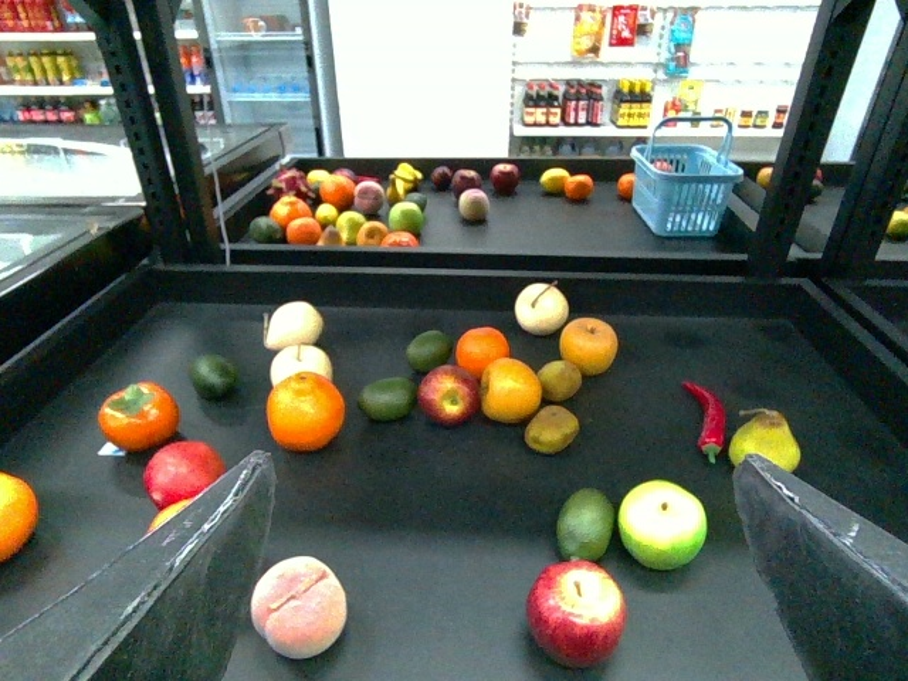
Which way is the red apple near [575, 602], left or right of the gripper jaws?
right
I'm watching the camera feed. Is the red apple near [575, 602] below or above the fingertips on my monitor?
below
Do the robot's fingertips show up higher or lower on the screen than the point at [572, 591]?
higher
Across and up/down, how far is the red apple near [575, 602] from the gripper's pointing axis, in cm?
right 9.3, down 35.1
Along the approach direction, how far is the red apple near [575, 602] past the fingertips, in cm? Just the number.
22.5
